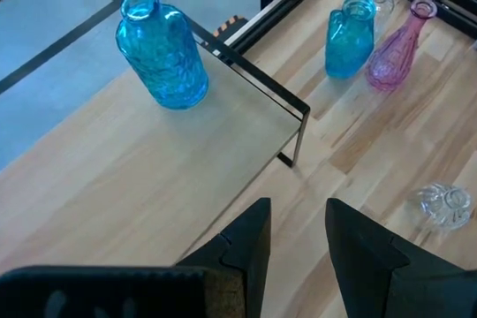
In the plane normal to the approach direction, the tool must move to align with the pink vase at pixel x=389, y=64 by 169 mm right and 45 mm up.
The distance from the fingertips to the blue vase at pixel x=154, y=34 is 210 mm.
The along-axis distance from the fingertips to the pink vase at pixel x=389, y=64 works out to 383 mm.
